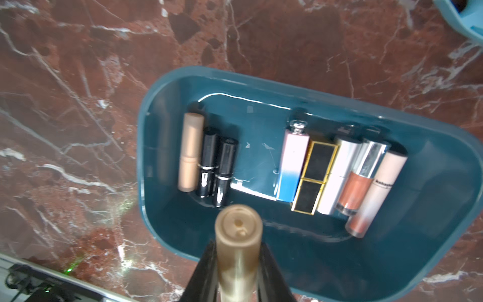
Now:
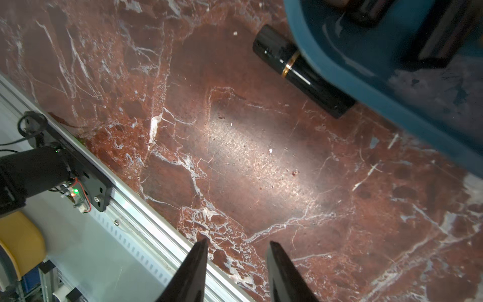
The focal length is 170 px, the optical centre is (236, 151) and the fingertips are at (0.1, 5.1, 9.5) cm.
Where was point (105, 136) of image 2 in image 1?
[86, 265]
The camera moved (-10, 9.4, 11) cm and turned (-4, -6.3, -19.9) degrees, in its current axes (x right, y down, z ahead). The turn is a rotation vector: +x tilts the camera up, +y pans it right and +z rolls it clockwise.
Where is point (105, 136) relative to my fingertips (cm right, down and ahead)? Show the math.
Same point in image 1: (86, 265)
Lens distortion: small, but non-square pixels can throw off triangulation
Estimated depth ≈ 24.4 cm
Right of the camera ≈ -19.0 cm
Down from the camera ≈ -2.0 cm
From the fingertips = (right, down, depth) - fingertips = (-19.0, -2.0, 24.4) - (0.1, 5.1, 9.5) = (-19.1, -7.1, 14.9) cm
Between the fingers? no
